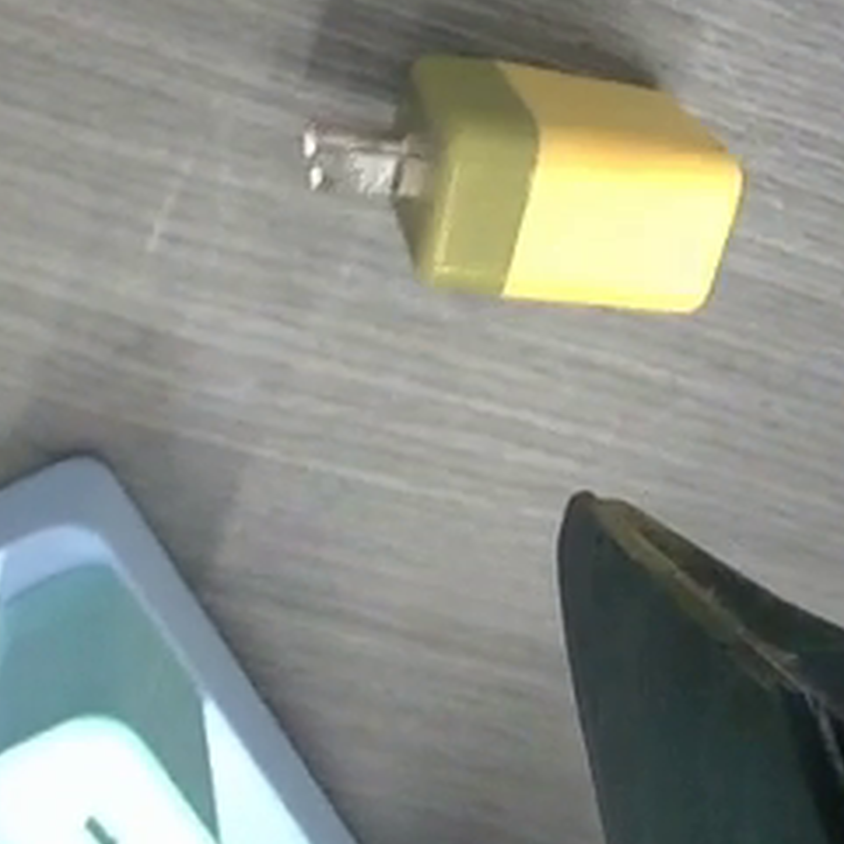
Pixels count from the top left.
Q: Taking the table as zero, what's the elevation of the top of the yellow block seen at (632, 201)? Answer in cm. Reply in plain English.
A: It reaches 4.2cm.
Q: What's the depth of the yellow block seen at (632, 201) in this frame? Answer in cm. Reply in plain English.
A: Close to 19.5cm.
